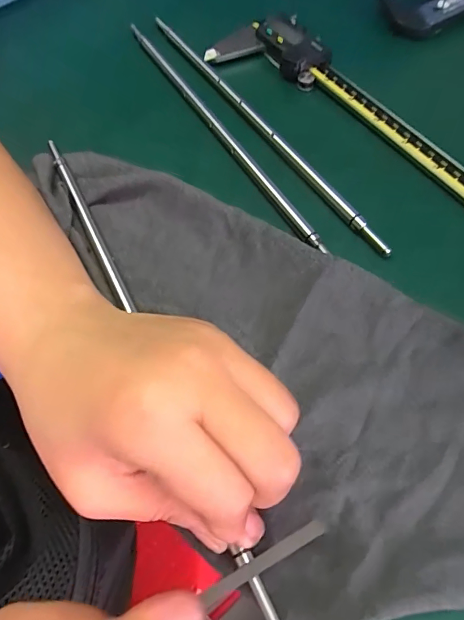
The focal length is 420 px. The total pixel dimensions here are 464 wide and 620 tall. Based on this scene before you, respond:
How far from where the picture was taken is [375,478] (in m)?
0.167

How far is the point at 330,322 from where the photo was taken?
0.200 meters

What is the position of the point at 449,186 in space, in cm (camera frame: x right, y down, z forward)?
(12.3, -7.0, 23.8)

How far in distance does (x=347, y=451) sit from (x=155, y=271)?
131mm

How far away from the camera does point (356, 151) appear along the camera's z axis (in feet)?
0.918

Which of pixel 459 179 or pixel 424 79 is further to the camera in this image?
pixel 424 79

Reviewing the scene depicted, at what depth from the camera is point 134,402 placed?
125 millimetres

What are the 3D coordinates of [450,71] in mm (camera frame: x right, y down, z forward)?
(183, -200, 353)

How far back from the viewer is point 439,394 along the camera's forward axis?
0.590 ft

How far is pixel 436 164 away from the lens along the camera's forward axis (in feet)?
0.803

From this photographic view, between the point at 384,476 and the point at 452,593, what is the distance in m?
0.041

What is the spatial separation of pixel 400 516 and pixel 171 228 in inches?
6.82

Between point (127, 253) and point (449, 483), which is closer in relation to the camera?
point (449, 483)

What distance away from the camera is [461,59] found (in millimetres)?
340

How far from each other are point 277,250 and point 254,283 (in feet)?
0.067

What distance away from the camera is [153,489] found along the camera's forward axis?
5.98 inches

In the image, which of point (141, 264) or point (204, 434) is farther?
point (141, 264)

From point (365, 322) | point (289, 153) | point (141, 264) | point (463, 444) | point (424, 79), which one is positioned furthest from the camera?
point (424, 79)

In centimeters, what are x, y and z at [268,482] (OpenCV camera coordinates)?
(1.1, 5.3, 13.1)

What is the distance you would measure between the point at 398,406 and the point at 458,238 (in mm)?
107

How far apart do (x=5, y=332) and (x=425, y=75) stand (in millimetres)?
392

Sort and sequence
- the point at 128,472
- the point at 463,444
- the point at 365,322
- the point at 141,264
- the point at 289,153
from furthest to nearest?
the point at 289,153
the point at 141,264
the point at 365,322
the point at 463,444
the point at 128,472

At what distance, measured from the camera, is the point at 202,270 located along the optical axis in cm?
22.8
